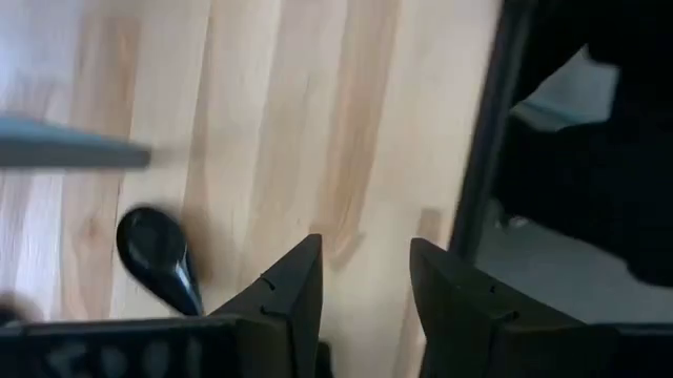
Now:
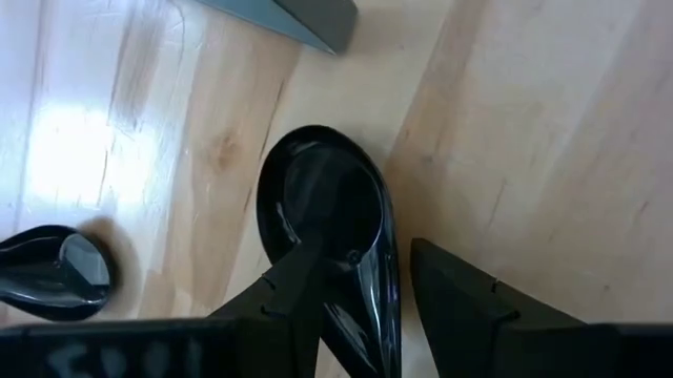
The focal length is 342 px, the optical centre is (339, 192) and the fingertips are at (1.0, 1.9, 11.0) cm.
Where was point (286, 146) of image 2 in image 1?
[129, 219]
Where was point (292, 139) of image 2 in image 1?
[132, 215]
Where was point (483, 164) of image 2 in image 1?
[222, 204]
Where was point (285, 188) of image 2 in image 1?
[131, 241]
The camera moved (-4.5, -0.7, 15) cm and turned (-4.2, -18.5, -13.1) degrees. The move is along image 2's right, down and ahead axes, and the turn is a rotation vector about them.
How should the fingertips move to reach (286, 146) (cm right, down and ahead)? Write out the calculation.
Same point in image 1: (129, 219)
Lens distortion: small, but the shift is too small to rely on once the turn is undone
Depth by eye ≈ 11.7 cm
Right of the camera = (x − centre x) × depth ÷ focal length = (286 − 339) × 11.7 ÷ 342 = -1.8 cm
Down from the camera = (y − centre y) × depth ÷ focal length = (146 − 192) × 11.7 ÷ 342 = -1.6 cm
Offset = (right, down, depth) − fingertips = (-1.8, -1.6, 11.7) − (1.0, 1.9, 11.0) = (-2.8, -3.5, 0.7) cm
Between the fingers? no
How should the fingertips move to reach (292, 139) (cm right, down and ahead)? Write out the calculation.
Same point in image 1: (132, 215)
Lens distortion: small, but the shift is too small to rely on once the turn is undone
Depth by eye ≈ 11.6 cm
Right of the camera = (x − centre x) × depth ÷ focal length = (292 − 339) × 11.6 ÷ 342 = -1.6 cm
Down from the camera = (y − centre y) × depth ÷ focal length = (139 − 192) × 11.6 ÷ 342 = -1.8 cm
Offset = (right, down, depth) − fingertips = (-1.6, -1.8, 11.6) − (1.0, 1.9, 11.0) = (-2.6, -3.7, 0.6) cm
Between the fingers? no
